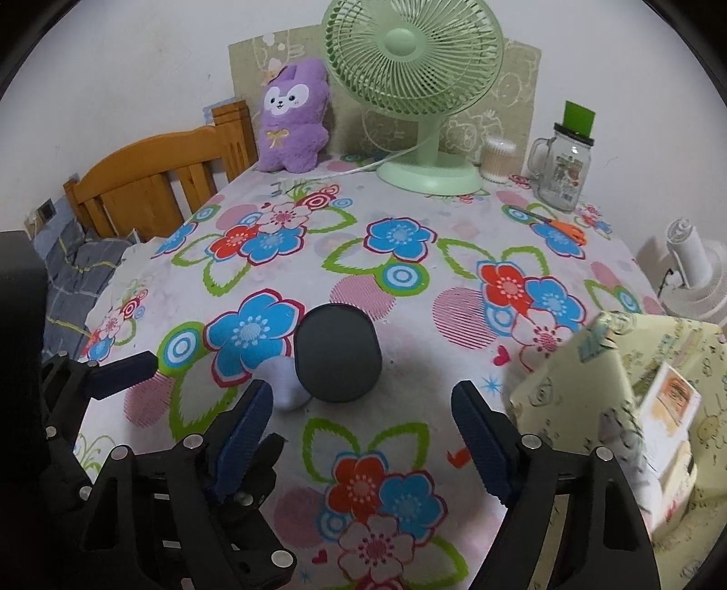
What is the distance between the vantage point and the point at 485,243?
28.3cm

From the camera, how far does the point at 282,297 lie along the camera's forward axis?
0.235m

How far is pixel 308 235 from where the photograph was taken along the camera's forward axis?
29.7 cm

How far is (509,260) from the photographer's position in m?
0.263

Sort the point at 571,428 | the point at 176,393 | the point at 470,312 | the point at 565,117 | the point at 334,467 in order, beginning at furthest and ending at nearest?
1. the point at 565,117
2. the point at 470,312
3. the point at 176,393
4. the point at 334,467
5. the point at 571,428

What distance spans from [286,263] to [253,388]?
183 millimetres

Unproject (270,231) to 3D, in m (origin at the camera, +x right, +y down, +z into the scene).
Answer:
(-0.106, -0.092, 0.305)

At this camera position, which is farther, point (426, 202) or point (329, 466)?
point (426, 202)

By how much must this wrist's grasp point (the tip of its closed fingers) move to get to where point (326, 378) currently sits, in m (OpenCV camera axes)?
(-0.022, 0.005, 0.037)

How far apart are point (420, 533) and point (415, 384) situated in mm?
97

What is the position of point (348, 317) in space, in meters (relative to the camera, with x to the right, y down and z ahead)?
(-0.009, 0.004, 0.194)

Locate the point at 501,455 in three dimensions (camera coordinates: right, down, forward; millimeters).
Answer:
(42, 43, 68)

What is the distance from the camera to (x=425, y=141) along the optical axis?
354 mm

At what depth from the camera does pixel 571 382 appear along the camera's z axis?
96 mm

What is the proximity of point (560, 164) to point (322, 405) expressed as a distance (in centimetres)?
46.0

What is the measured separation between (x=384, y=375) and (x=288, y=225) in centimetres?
21.9

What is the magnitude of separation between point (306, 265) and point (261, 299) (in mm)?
56

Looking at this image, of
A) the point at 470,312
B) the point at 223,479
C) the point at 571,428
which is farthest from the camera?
the point at 470,312

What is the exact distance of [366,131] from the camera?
45.7cm

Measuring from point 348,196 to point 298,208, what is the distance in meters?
0.070

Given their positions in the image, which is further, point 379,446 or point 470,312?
point 470,312

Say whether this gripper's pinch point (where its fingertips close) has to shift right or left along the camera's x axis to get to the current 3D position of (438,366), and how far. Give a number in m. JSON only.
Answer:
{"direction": "right", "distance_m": 0.052}

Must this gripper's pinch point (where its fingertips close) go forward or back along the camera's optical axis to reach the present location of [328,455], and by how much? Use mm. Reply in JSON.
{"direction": "forward", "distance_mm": 19}

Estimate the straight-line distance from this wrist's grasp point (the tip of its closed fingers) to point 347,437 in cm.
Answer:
4.9

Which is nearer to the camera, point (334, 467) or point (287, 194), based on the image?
point (334, 467)

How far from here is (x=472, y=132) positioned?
41.8cm

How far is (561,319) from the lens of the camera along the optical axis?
208 mm
